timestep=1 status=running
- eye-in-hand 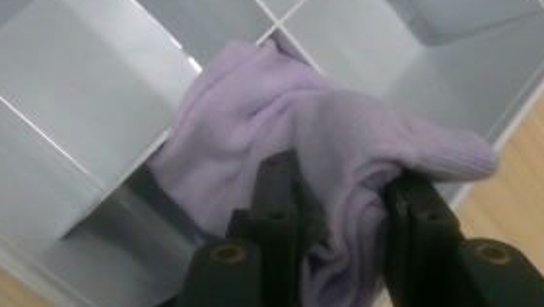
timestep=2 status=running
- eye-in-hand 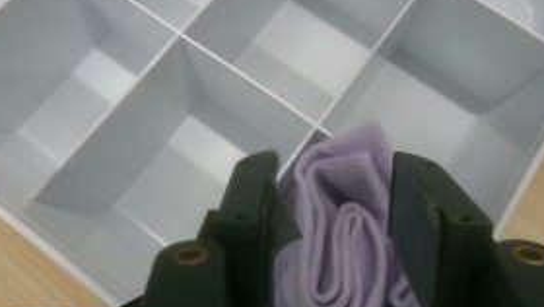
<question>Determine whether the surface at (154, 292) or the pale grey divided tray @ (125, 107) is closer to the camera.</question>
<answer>The surface at (154, 292)</answer>
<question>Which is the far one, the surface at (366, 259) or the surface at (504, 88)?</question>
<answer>The surface at (504, 88)</answer>
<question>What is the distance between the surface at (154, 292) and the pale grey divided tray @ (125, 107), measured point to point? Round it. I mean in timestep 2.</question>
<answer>11cm</answer>
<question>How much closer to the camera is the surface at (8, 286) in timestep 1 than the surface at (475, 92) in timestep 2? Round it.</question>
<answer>5cm</answer>
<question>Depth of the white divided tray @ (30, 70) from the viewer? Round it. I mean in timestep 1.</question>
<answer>14cm</answer>
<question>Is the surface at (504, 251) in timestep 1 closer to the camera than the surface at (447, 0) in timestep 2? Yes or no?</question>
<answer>Yes</answer>
